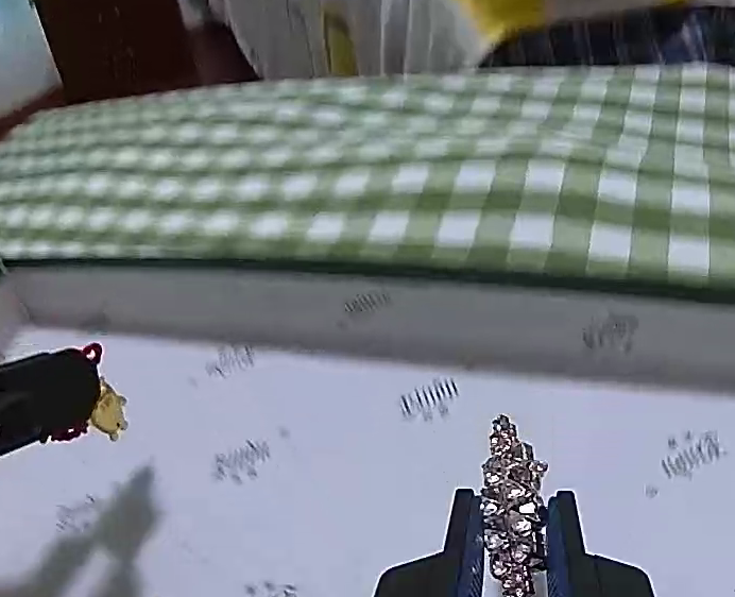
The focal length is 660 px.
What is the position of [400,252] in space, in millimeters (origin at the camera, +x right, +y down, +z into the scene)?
(13, -18, 250)

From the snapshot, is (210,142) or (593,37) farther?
(593,37)

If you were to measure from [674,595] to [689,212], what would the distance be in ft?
0.488

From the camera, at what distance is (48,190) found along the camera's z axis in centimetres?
38.8

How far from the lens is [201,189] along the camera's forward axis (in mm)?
333

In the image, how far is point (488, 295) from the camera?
182 mm

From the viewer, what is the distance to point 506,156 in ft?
0.877

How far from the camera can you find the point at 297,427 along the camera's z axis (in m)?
0.196

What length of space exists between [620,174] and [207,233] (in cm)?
18.3

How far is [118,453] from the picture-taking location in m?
0.206

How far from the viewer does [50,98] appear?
7.436 feet

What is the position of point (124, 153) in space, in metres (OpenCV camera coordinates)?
(-0.158, -0.092, 0.392)

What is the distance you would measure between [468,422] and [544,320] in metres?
0.036

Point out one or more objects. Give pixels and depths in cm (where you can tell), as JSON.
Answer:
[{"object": "rhinestone chain", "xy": [513, 516]}, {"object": "small gold charm", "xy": [109, 410], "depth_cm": 16.6}]

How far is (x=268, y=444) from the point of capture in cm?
19.4

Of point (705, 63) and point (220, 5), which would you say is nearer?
point (705, 63)

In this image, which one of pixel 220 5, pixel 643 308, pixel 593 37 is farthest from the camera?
pixel 220 5

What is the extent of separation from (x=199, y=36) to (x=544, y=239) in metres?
2.254
